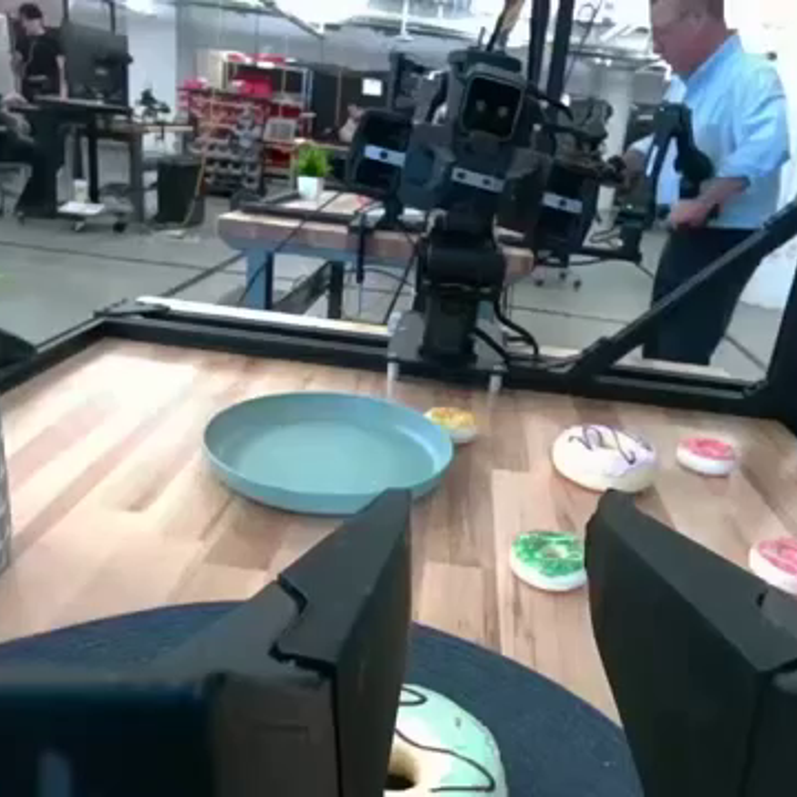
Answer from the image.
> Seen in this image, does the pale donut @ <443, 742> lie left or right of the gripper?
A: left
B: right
A
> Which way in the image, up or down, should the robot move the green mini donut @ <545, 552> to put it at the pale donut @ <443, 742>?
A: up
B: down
B
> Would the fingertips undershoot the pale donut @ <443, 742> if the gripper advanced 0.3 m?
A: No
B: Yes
A
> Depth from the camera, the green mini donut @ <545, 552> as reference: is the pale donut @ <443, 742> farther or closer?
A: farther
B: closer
B
